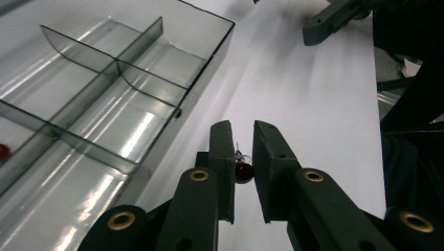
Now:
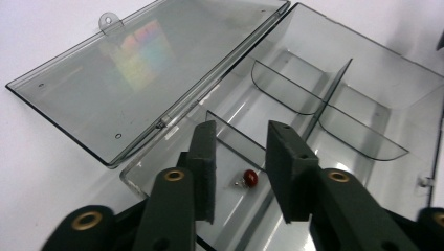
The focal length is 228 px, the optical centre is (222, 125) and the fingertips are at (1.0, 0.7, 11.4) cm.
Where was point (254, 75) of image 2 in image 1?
[62, 48]
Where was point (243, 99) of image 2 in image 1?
[43, 73]
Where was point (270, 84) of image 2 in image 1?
[81, 54]
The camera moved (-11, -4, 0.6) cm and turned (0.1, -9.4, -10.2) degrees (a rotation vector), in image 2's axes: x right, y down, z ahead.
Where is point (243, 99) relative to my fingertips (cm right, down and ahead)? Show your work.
Same point in image 1: (43, 73)
Lens distortion: small
Corrected for the turn = (43, 73) rotated by (-0.1, 9.4, 10.2) degrees = (107, 54)
Disparity in x = 107 - 243 = -136 px
Pixels from centre = 107 - 222 = -115 px
Depth = (focal length * move right - pixels from centre * move ahead) / disparity = (228 * (-11) - (-115) * 0.6) / (-136) = (-2508 - (-69)) / (-136) = -2439 / (-136) = 17.9 cm
Right of the camera = (x - centre x) * depth / focal length = (243 - 222) * 17.9 / 228 = 1.6 cm
Down from the camera = (y - centre y) * depth / focal length = (99 - 125) * 17.9 / 228 = -2.0 cm
Offset = (right, down, depth) - fingertips = (1.6, -2.0, 17.9) - (1.0, 0.7, 11.4) = (0.6, -2.7, 6.5) cm
Would closing now pinch that exact spot? no
